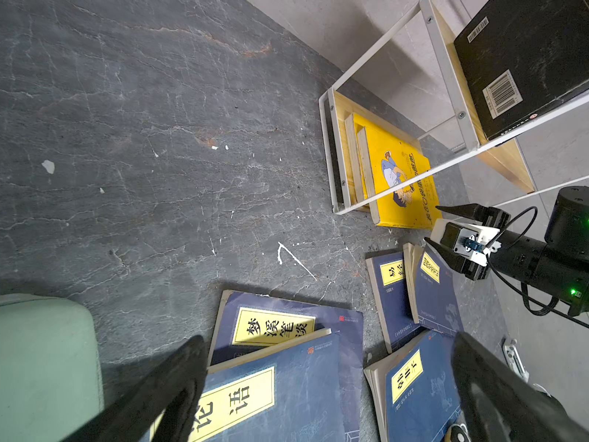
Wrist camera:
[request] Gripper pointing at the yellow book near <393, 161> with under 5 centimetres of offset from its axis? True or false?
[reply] False
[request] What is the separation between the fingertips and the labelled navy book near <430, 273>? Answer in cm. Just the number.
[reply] 41.9
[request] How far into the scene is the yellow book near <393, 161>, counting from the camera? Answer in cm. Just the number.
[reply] 41.0
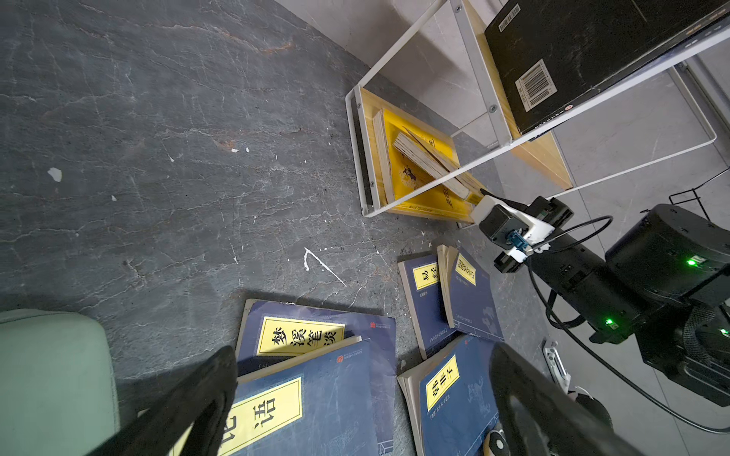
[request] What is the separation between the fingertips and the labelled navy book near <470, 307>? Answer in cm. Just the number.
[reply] 39.9
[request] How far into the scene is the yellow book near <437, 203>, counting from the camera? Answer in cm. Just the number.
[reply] 42.4
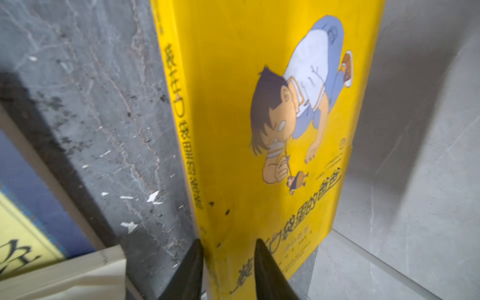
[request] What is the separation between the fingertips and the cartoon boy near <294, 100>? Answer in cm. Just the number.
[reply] 8.3
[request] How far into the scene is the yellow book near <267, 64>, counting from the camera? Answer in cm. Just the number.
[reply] 7.3
